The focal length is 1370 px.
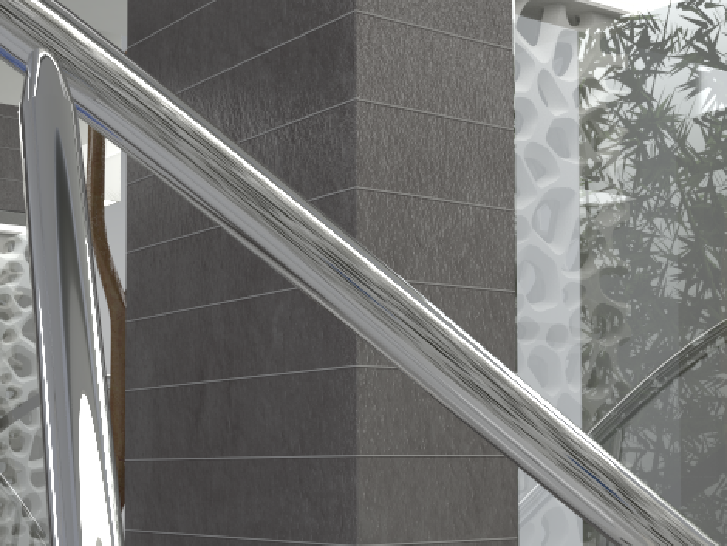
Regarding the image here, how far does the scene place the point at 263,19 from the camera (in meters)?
2.35

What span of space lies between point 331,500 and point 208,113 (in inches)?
30.7

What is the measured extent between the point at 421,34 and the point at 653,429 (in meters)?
0.79

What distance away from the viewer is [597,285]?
2.34 meters

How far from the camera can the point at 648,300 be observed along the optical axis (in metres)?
2.40

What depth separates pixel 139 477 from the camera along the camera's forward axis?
103 inches

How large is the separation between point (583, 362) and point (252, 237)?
51.8 inches

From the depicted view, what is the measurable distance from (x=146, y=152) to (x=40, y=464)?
11.1 feet

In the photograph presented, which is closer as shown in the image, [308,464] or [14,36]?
[14,36]

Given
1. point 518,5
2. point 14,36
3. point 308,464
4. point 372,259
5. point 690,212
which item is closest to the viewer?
point 14,36

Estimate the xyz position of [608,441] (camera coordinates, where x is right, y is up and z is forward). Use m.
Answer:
(0.42, -0.29, 2.31)

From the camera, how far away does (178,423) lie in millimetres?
2501

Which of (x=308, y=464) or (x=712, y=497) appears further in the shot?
(x=712, y=497)

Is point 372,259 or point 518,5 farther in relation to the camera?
point 518,5

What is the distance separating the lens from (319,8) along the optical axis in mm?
2199

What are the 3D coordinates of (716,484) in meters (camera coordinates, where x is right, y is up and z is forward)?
(0.65, -0.39, 2.45)

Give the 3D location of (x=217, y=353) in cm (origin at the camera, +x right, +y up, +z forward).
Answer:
(-25, -14, 240)

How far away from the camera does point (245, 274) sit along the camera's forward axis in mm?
2338

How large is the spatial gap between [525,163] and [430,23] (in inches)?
10.8

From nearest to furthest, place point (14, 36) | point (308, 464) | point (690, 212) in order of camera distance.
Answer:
point (14, 36) → point (308, 464) → point (690, 212)

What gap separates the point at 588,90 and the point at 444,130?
336 mm

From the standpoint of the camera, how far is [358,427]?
2.03 meters

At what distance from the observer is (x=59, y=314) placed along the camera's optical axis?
86cm
